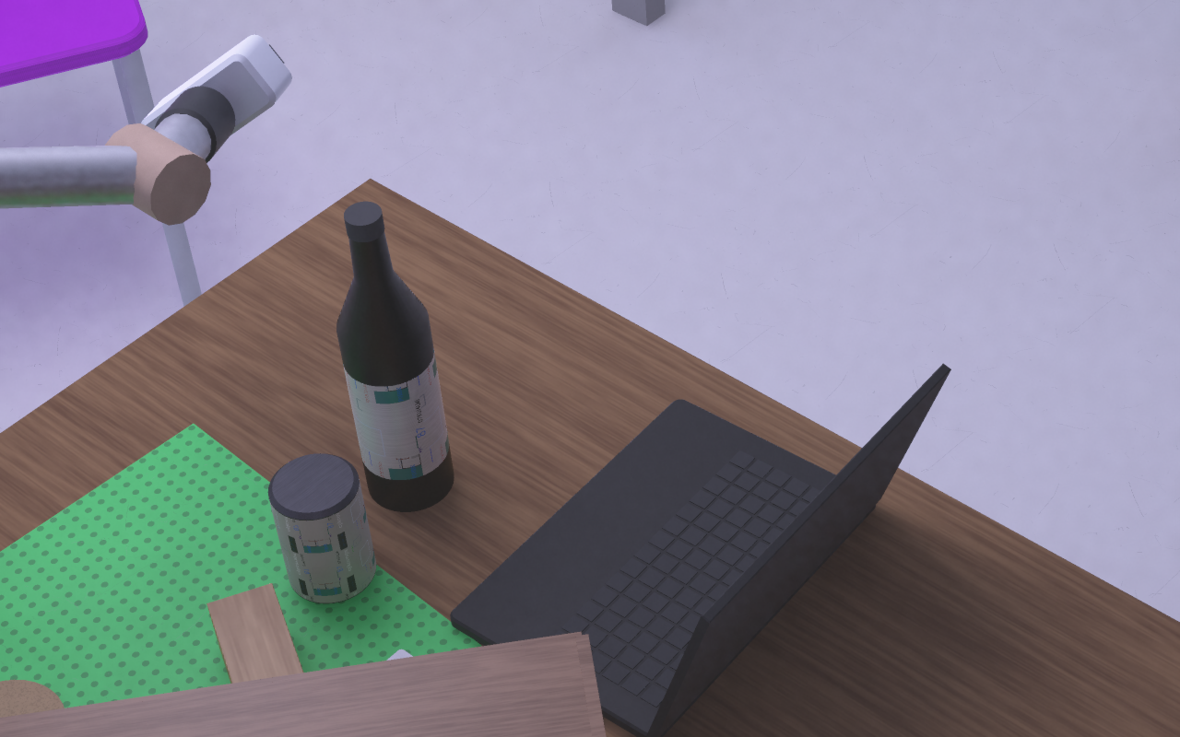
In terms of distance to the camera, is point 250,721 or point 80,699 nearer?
point 250,721

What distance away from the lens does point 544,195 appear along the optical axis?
3.180 m

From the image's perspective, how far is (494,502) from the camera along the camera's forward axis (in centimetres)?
190.2

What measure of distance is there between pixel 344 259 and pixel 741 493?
1.681 ft

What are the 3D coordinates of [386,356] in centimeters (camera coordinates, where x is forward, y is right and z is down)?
(177.6, -16.4, -0.9)

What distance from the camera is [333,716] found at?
1.463 metres

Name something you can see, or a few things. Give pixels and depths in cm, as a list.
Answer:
- laptop (683, 554): 182.3 cm
- bottle (392, 375): 179.0 cm

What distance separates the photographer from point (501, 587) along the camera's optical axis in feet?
5.945

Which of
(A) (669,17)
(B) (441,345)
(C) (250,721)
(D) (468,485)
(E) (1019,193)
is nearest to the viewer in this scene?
(C) (250,721)

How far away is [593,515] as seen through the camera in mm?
1864

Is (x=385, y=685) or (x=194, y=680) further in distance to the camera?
(x=194, y=680)

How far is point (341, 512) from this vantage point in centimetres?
176.1

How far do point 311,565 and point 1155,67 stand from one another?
1950 mm

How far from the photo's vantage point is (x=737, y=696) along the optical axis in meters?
1.730

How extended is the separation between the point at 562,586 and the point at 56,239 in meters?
1.610

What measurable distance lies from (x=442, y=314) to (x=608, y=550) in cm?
35.8

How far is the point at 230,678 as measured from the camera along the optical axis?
5.695 feet

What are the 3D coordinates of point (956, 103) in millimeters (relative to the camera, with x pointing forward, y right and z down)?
(3271, 543, -393)
